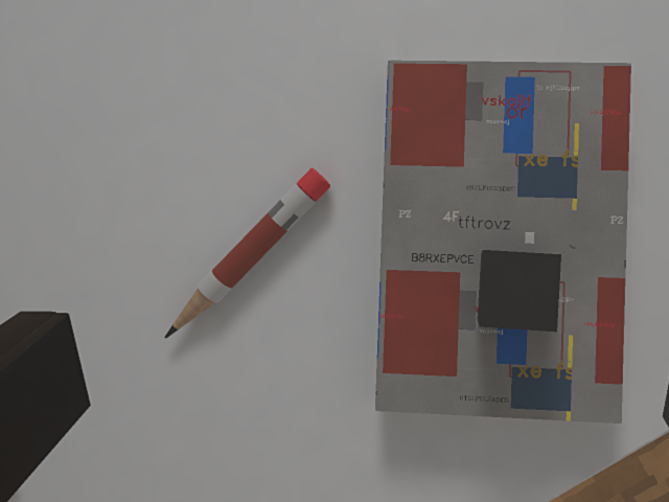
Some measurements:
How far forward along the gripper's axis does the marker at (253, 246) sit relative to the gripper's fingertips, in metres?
0.238 m

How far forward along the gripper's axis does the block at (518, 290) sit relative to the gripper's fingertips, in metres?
0.179 m

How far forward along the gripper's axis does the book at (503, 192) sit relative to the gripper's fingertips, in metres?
0.236 m

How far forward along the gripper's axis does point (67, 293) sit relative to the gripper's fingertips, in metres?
0.247 m

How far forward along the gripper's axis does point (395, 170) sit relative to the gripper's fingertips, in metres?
0.243 m

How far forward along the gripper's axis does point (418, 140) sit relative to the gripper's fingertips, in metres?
0.250 m

